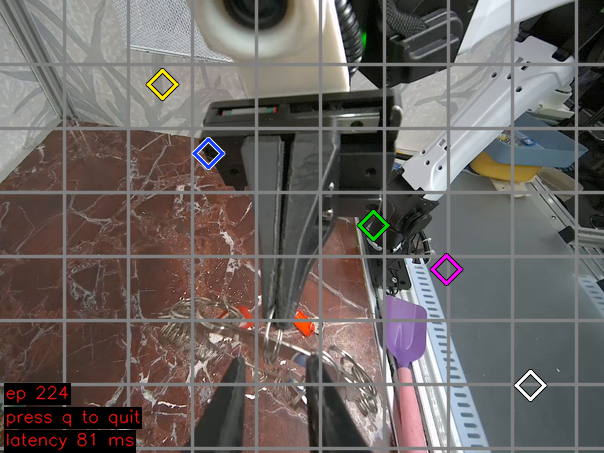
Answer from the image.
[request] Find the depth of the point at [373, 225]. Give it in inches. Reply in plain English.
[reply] Looks like 19.7 inches.
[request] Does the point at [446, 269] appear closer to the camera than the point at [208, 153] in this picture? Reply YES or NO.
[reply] NO
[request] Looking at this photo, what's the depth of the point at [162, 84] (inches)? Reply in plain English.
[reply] I'd say 23.2 inches.
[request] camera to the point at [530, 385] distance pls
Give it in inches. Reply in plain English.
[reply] About 17.0 inches from the camera.
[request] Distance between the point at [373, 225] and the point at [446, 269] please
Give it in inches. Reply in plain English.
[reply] Best guess: 6.8 inches.
